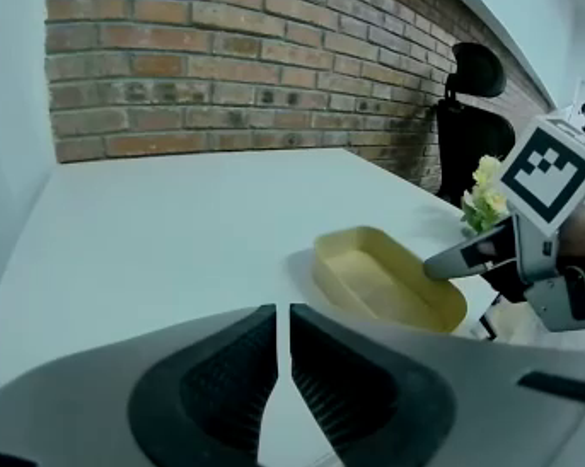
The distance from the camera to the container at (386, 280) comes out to 33.1 cm.
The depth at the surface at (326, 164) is 66.4 cm.
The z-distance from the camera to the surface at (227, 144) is 61.9 cm.
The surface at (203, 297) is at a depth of 26.9 cm.
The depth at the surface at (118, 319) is 22.2 cm.
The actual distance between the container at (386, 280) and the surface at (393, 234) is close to 12.6 cm.
